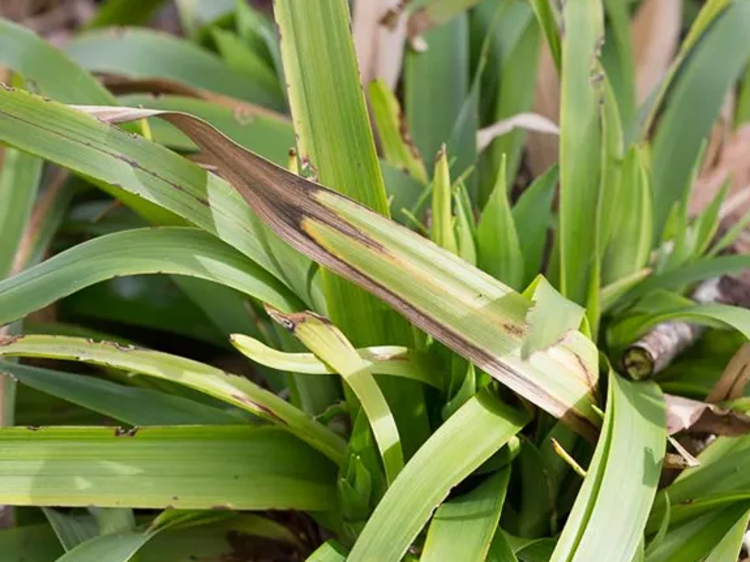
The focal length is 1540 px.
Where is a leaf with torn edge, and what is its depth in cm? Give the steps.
Location: (403, 275)
Opposite edges: (86, 107), (595, 412)
Size in the image = √((595 - 86)² + (412 - 107)²) = 593 px
Physical size ≈ 13.7 cm
Distance = focal length × physical size / size in the image = 1540 × 13.7 / 593 = 35.6 cm
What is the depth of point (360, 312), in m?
0.381
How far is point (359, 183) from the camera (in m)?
0.374
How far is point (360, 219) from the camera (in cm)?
35.3
